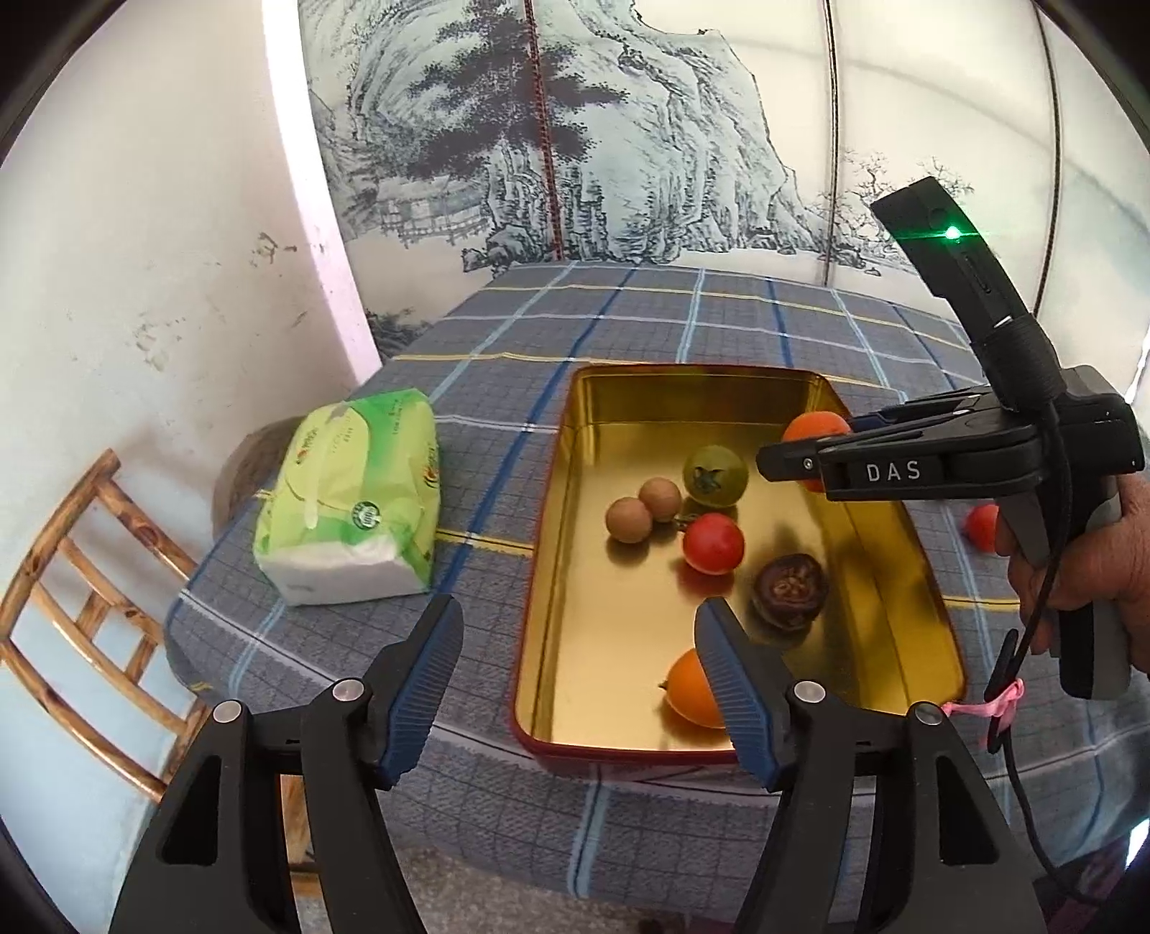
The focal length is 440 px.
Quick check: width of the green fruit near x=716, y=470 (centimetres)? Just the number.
3.7
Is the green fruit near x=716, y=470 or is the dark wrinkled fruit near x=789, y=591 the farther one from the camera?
green fruit
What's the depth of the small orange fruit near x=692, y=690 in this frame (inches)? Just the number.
5.8
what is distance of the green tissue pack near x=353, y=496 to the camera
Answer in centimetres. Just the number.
21.1
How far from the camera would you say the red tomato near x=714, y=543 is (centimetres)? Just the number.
20.4
